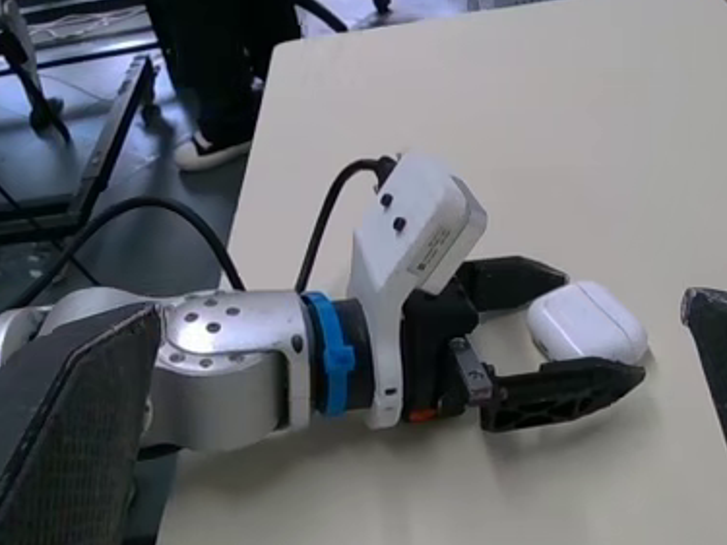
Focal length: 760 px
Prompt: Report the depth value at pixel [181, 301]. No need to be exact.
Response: Maybe 33 cm.

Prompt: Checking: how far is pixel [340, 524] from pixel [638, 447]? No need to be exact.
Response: Best guess: 13 cm.

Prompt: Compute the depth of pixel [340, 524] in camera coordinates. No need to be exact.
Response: 31 cm.

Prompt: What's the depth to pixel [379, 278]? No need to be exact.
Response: Around 31 cm.

